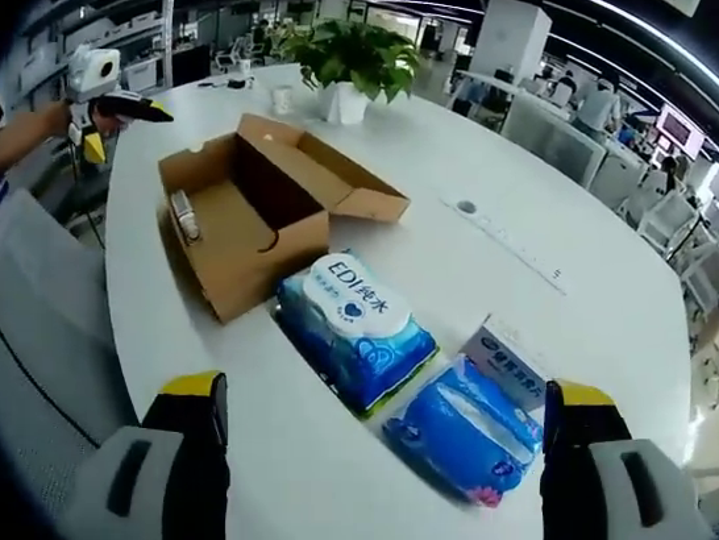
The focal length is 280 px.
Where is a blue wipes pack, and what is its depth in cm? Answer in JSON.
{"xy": [354, 329], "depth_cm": 21.7}
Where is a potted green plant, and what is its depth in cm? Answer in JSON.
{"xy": [354, 62], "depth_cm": 56.0}
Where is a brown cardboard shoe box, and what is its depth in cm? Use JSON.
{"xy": [264, 185], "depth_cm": 38.0}
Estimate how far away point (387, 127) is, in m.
0.751
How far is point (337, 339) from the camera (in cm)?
22.4
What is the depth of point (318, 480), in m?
0.177
